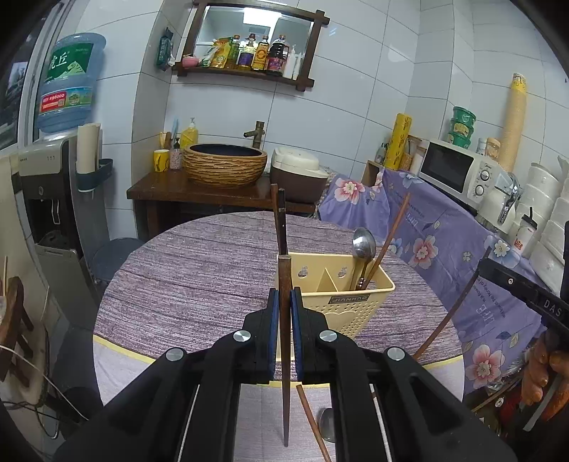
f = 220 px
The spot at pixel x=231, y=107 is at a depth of 1001 mm.
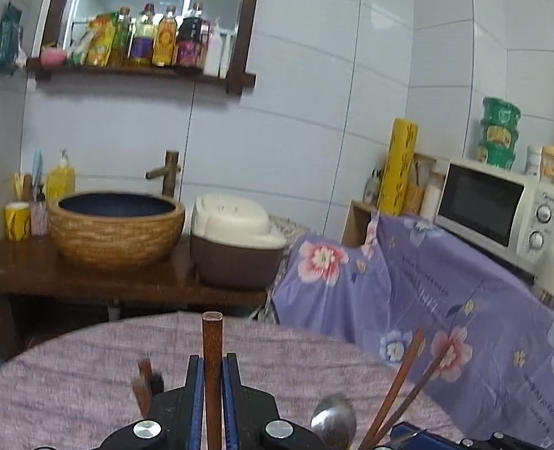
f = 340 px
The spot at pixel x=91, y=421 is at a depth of 322 mm.
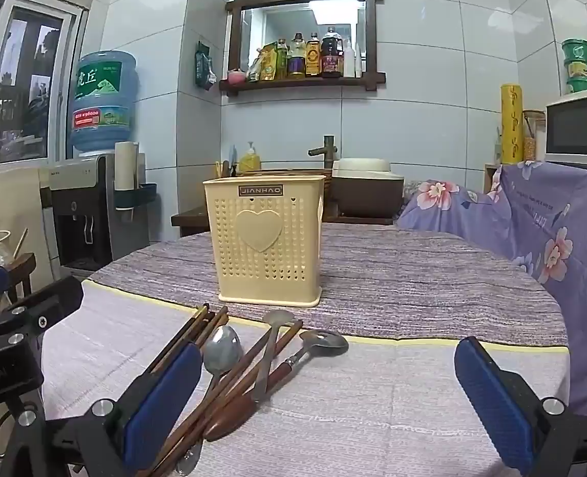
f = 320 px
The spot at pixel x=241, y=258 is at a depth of 382 mm.
